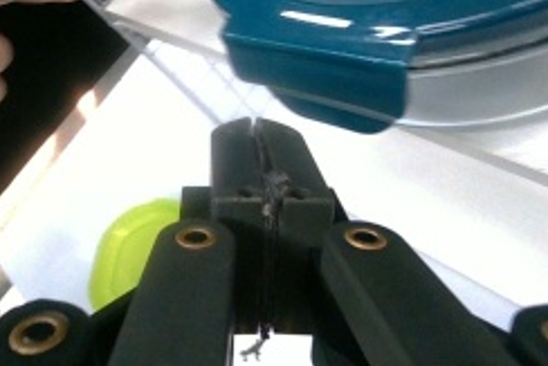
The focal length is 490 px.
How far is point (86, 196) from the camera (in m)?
0.530
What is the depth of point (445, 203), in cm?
32.2
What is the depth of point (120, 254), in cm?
38.4
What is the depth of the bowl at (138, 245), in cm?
37.4
